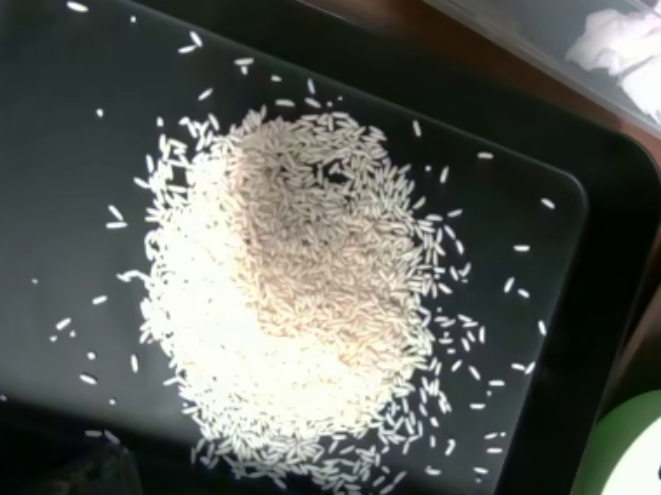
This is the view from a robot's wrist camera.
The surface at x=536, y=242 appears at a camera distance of 24.0cm.
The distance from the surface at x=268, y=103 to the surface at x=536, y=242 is 12.7cm.
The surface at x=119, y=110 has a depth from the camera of 22.9cm.
